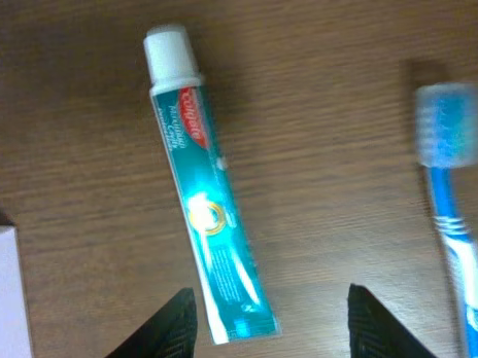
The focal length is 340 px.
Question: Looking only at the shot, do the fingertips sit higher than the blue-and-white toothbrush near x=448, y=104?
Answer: No

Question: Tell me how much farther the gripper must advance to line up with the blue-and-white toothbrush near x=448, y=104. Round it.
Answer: Roughly 8 centimetres

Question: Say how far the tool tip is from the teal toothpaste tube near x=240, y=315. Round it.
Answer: Roughly 7 centimetres

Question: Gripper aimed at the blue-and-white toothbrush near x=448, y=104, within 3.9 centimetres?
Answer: No

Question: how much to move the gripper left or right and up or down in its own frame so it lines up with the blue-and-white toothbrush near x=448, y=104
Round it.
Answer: Right by 8 centimetres, then up by 4 centimetres

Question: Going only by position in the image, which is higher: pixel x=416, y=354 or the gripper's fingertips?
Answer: The gripper's fingertips

